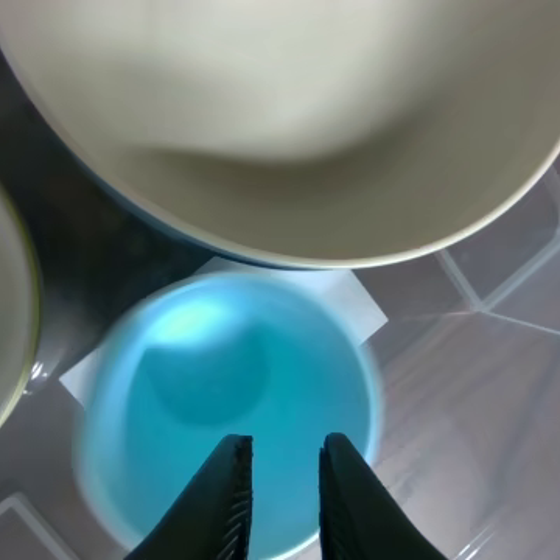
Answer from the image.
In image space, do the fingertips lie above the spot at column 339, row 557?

yes

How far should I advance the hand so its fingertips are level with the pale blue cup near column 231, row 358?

10 cm

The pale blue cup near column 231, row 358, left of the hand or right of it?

left

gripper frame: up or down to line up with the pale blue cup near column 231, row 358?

down

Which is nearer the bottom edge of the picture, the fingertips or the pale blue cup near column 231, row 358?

the fingertips

